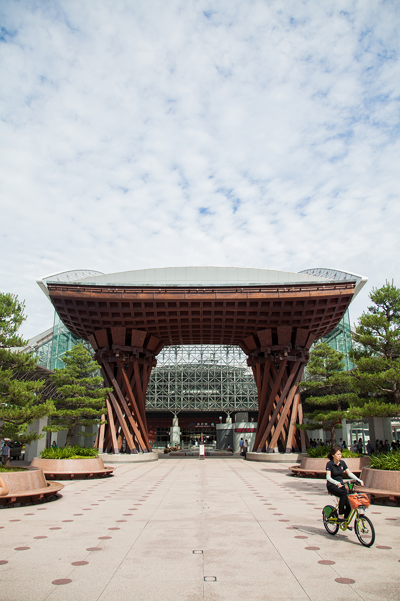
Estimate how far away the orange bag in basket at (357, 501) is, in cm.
603.9
